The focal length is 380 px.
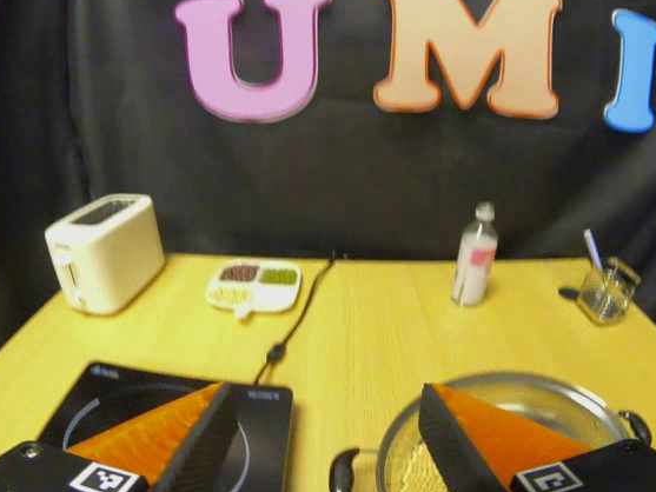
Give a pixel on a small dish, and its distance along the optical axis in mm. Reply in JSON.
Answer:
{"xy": [253, 286], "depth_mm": 666}

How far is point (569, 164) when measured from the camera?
61.5 centimetres

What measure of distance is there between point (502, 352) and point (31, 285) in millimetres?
888

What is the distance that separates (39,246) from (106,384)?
0.472 metres

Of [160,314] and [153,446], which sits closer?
[153,446]

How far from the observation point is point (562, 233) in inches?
27.87

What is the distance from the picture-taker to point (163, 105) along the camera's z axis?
65.4 cm

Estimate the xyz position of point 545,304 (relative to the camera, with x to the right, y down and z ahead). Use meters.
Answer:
(0.415, 0.132, 0.629)

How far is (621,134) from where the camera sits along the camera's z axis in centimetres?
54.6

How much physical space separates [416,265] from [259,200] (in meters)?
0.362

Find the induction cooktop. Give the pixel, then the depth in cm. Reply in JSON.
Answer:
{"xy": [258, 476], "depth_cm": 28.3}

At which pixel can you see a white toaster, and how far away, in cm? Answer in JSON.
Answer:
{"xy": [105, 253], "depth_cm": 53.6}

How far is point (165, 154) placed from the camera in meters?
0.716

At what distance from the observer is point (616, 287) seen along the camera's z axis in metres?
0.553

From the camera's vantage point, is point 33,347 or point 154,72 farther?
point 154,72

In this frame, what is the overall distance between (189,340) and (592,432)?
1.853 ft

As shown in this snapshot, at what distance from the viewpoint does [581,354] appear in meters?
0.492

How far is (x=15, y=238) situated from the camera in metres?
0.558

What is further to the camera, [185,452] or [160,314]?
[160,314]

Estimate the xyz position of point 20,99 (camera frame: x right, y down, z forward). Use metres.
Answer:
(-0.612, -0.317, 0.507)
